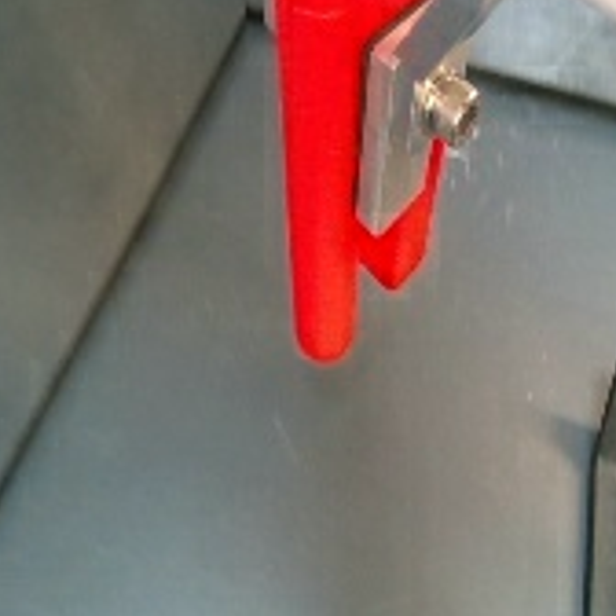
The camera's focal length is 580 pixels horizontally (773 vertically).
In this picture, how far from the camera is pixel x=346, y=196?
148mm
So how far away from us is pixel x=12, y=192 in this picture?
226mm
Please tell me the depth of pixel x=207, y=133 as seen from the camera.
298mm
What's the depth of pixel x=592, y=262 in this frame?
257mm
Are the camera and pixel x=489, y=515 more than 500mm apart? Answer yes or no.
no
